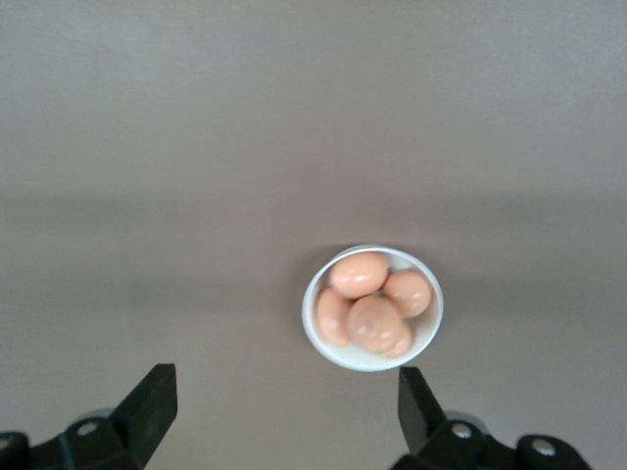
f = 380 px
**Which one is the better candidate to be covered up by placing the other over it, the bowl near [354, 357] or the orange-brown egg near [331, 308]?**
the orange-brown egg

**Which would need the larger protective sleeve, the orange-brown egg near [331, 308] or the bowl near [354, 357]?**
the bowl

